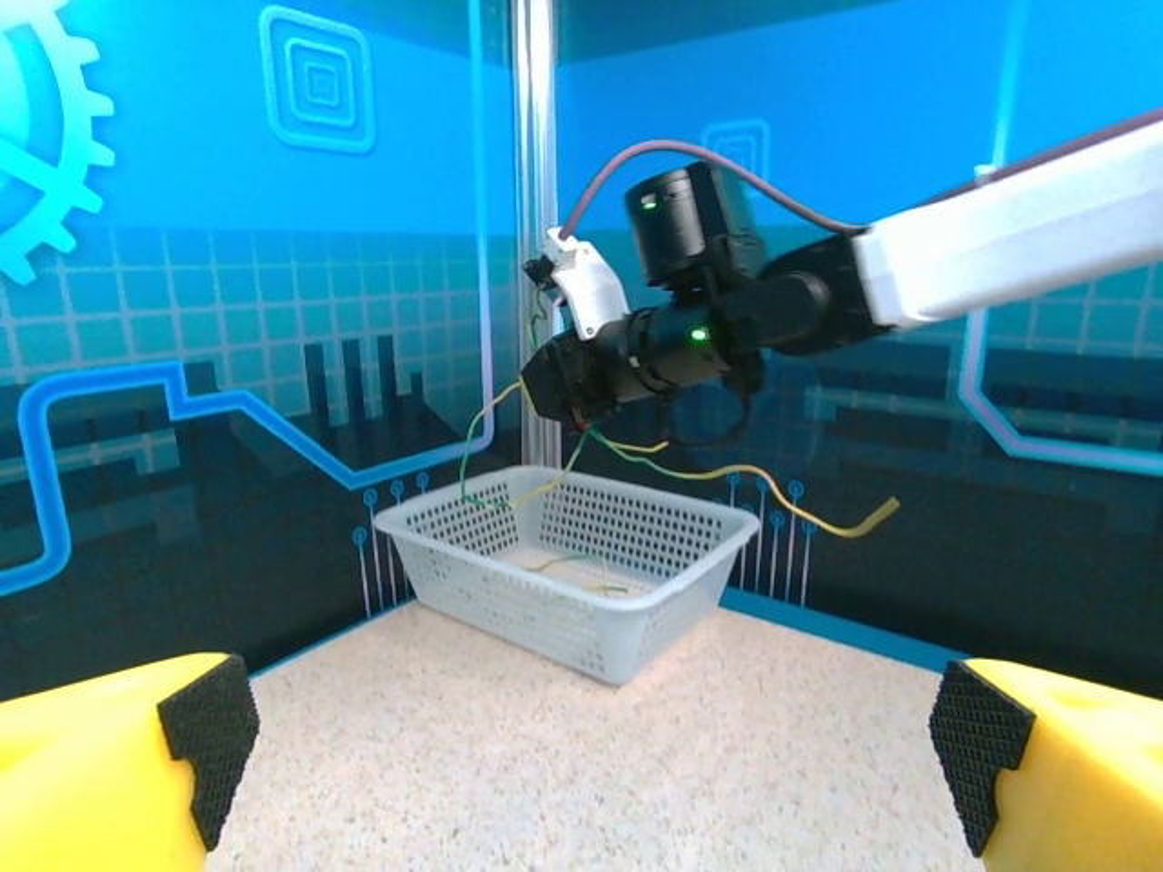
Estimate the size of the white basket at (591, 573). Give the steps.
Real size: about 36.5 cm
Edges: (375, 524), (716, 606)
Size in the image = sqrt((716 - 375)^2 + (606 - 524)^2) = 351 px
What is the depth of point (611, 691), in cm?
62.6
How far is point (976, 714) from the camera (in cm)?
8.4
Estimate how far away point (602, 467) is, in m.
0.924
